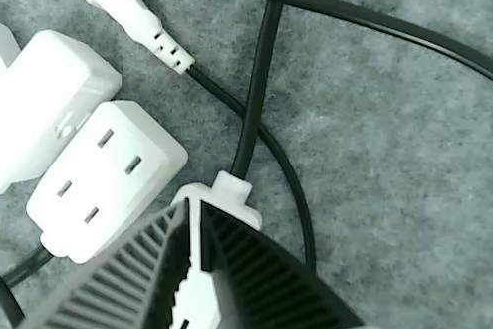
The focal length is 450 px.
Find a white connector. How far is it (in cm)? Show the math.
Pixel: (123, 159)
Edge pixels: (44, 246), (155, 120)
Apparent size = √((155 - 44)² + (246 - 120)²) = 168 px
Actual size ≈ 4.7 cm
Depth = focal length × actual size / apparent size = 450 × 4.7 / 168 = 12.6 cm
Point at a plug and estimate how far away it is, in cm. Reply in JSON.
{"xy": [59, 79], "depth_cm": 12.0}
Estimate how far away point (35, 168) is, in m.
0.130
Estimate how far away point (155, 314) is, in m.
0.088
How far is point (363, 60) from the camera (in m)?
0.121
